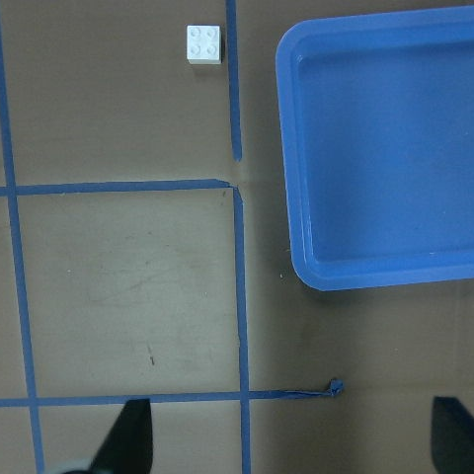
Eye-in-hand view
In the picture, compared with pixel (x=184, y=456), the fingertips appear higher.
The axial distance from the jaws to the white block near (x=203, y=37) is 31.6 cm.
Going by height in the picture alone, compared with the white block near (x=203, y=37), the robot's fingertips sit lower.
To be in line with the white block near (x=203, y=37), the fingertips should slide 6.8 cm left.
